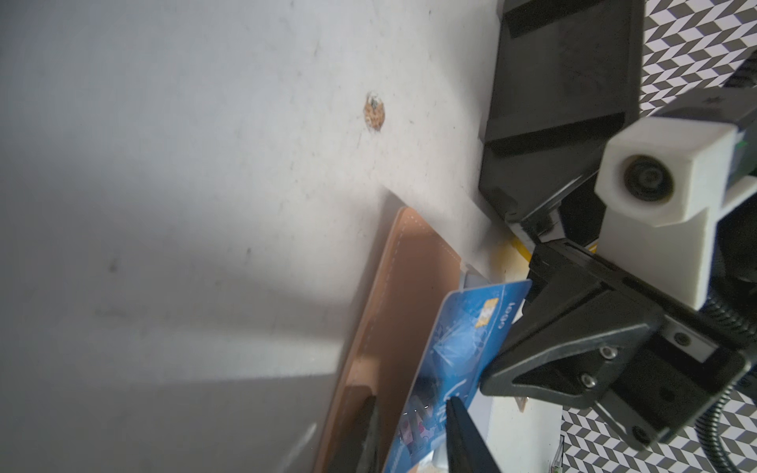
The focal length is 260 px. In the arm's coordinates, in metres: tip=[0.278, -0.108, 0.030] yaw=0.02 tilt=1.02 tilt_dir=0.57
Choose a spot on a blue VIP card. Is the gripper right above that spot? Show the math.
Blue VIP card: at (477, 312)
Where the gripper would land: (376, 392)
Gap right in the image ≈ 0.028 m
Gap up in the image ≈ 0.027 m
Image right, in the arm's axes = (cos(yaw), sin(yaw)) = (cos(0.02), sin(0.02)) = (1.000, 0.020)
Image up, in the arm's axes = (-sin(yaw), cos(yaw)) = (-0.020, 1.000)
Move = gap right × image right + gap up × image up = 0.028 × (1.000, 0.020) + 0.027 × (-0.020, 1.000) = (0.027, 0.028) m
Goal = tip + move = (0.278, -0.108) + (0.027, 0.028) = (0.305, -0.080) m
Distance to move = √(0.027² + 0.028²) = 0.039 m
Lined up (within 0.02 m)? 0.039 ≥ 0.02, so no
